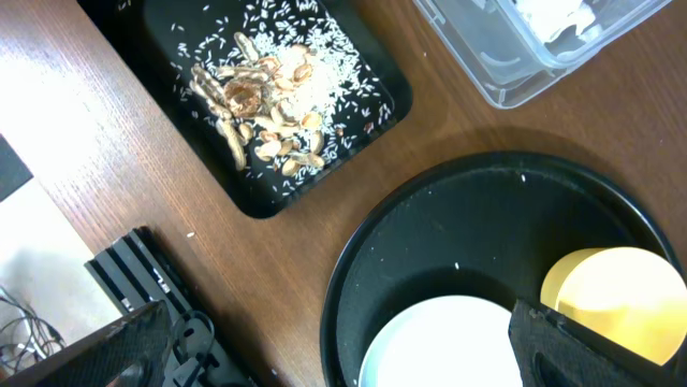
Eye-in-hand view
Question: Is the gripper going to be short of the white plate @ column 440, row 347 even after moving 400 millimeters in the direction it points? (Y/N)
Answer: N

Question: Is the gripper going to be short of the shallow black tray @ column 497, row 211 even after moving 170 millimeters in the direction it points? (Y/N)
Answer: Y

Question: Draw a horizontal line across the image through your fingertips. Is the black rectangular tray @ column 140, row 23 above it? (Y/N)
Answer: Y

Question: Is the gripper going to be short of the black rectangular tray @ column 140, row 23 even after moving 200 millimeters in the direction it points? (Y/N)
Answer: Y

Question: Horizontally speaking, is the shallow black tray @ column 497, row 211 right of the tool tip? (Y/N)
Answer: Y

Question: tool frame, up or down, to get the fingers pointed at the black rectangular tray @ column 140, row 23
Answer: up

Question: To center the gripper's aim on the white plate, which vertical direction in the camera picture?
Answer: down

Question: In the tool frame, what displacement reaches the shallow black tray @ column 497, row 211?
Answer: right 156 millimeters, then down 98 millimeters, then forward 240 millimeters

